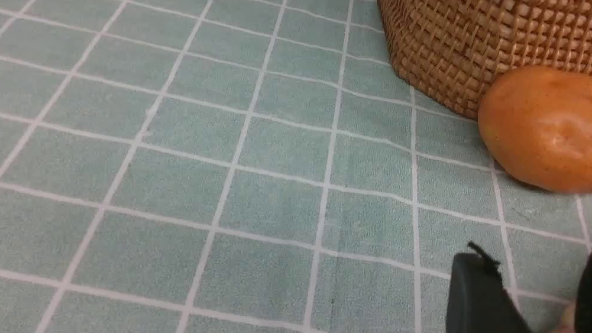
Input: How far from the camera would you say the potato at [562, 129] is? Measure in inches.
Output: 10.4 in
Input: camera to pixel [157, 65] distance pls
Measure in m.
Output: 0.321 m
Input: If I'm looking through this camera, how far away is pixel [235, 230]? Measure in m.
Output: 0.248 m
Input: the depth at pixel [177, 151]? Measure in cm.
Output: 27.7 cm
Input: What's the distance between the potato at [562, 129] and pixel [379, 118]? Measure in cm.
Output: 10.2 cm
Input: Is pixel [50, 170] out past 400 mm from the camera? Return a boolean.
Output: false
